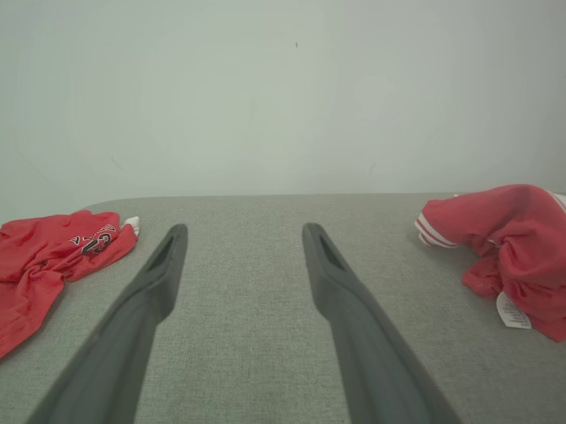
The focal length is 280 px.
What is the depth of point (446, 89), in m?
0.570
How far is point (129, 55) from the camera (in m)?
0.555
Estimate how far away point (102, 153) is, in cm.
64.1
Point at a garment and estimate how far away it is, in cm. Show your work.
Pixel: (524, 252)
Edges: (501, 319), (538, 187)
Size in pixels = √((538 - 501)² + (319 - 187)²) = 137 px
Real size ≈ 11.6 cm
Depth = focal length × real size / size in pixels = 280 × 11.6 / 137 = 23.7 cm
